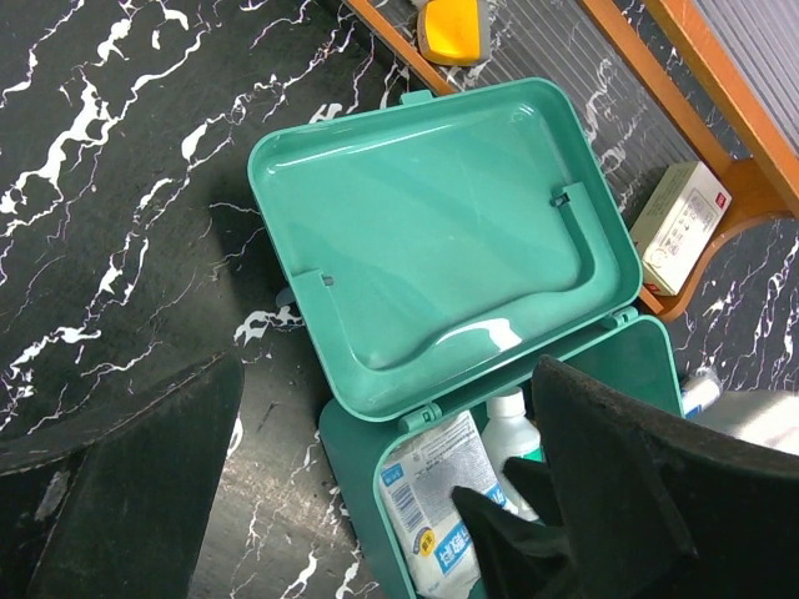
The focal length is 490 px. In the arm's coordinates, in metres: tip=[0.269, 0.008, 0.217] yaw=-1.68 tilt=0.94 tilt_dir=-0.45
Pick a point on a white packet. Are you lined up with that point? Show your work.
White packet: pixel (445, 458)
Where the gripper would land, going straight down: (265, 328)
Offset right in the picture ~ 0.114 m
Offset up in the picture ~ -0.090 m
Picture right, in the arm's axes = (cos(yaw), sin(yaw)) = (cos(-1.68), sin(-1.68)) = (-0.109, -0.994)
Picture up, in the arm's axes = (-sin(yaw), cos(yaw)) = (0.994, -0.109)
Move = offset right * picture right + offset up * picture up = 0.114 * (-0.109, -0.994) + (-0.090) * (0.994, -0.109) = (-0.102, -0.104) m
New position = tip + move = (0.269, 0.008) + (-0.102, -0.104) = (0.167, -0.096) m
Length of the move = sqrt((-0.102)**2 + (-0.104)**2) = 0.146 m
Lined up (within 0.02 m)? 0.146 >= 0.02, so no
